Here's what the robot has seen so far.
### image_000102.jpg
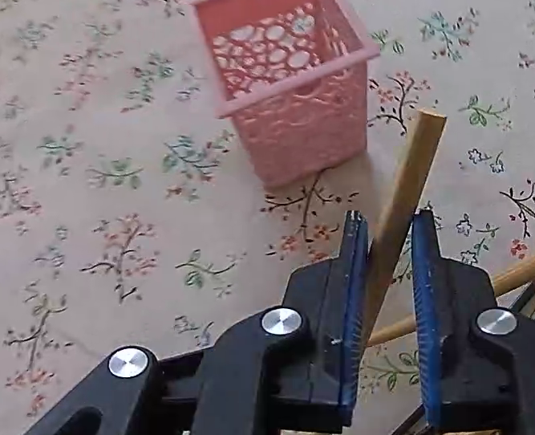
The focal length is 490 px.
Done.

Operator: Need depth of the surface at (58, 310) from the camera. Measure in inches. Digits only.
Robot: 11.7
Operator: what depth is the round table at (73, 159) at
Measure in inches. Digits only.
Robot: 13.3
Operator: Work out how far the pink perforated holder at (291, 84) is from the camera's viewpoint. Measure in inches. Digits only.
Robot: 8.2
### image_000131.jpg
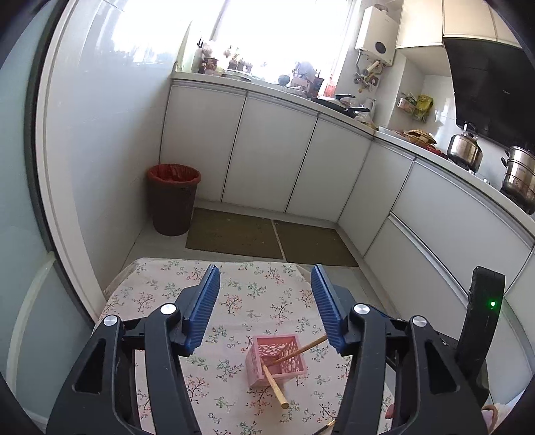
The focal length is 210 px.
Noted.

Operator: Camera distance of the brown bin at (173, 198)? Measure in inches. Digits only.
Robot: 33.2
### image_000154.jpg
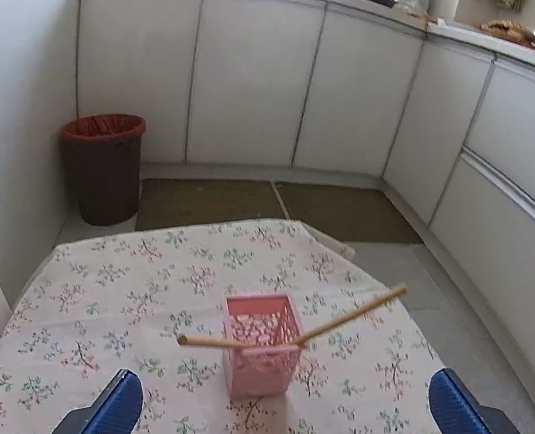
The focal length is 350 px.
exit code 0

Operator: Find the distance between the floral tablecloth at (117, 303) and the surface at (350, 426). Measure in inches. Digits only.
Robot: 13.8
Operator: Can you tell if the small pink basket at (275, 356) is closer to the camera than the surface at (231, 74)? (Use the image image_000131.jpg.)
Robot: yes
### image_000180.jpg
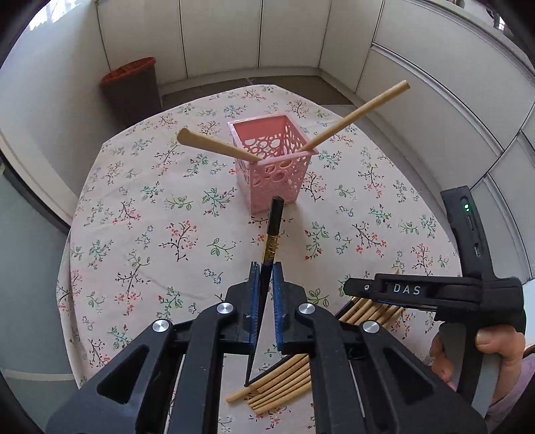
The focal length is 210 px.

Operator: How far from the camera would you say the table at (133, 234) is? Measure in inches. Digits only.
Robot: 9.7
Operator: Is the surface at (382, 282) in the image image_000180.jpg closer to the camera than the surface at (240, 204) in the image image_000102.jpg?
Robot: yes
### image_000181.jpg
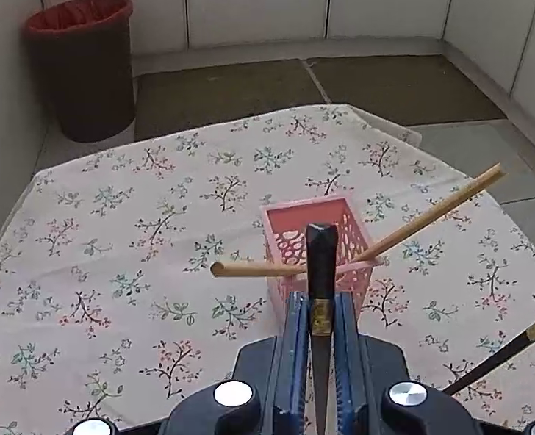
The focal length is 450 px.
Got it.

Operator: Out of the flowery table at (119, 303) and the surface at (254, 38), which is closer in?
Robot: flowery table at (119, 303)
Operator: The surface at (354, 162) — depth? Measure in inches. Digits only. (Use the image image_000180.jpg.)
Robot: 13.4
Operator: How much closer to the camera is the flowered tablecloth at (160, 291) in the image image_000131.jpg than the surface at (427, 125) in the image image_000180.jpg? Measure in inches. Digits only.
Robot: 6.2
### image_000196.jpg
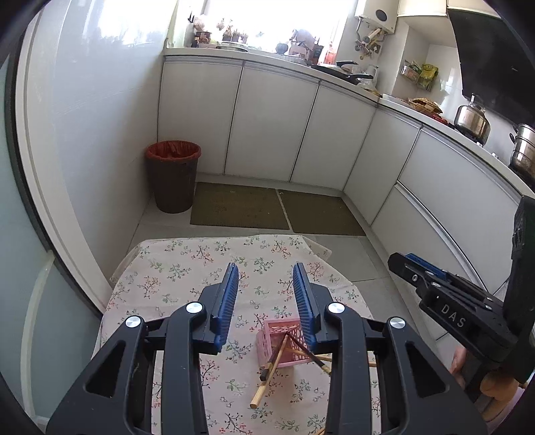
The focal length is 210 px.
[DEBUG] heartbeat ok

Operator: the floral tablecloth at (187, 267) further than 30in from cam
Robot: no
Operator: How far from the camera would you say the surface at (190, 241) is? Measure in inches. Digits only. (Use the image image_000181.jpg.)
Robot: 18.6
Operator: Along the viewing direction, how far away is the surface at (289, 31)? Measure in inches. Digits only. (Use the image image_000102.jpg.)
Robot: 10.8
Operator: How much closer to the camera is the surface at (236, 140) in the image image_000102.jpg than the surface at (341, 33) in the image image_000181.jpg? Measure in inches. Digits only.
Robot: 37.5
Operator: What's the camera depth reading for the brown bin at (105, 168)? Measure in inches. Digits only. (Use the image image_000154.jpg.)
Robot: 36.7
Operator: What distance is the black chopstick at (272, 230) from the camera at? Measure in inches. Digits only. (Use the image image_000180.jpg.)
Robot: 4.6
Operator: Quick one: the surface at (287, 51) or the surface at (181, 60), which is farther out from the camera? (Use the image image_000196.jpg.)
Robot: surface at (287, 51)
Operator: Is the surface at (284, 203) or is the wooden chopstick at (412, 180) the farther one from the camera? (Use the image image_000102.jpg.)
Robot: surface at (284, 203)
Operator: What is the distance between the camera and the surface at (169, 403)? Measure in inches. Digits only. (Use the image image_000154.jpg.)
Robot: 13.5
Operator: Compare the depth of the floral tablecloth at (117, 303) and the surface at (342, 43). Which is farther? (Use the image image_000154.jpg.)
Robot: surface at (342, 43)
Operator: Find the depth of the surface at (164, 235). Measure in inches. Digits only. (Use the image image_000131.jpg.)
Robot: 37.2
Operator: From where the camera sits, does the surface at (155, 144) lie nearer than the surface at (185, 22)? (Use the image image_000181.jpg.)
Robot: yes
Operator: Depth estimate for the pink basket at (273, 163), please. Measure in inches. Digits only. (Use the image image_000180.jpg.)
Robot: 7.8
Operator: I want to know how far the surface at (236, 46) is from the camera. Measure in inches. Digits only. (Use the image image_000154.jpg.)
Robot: 42.5
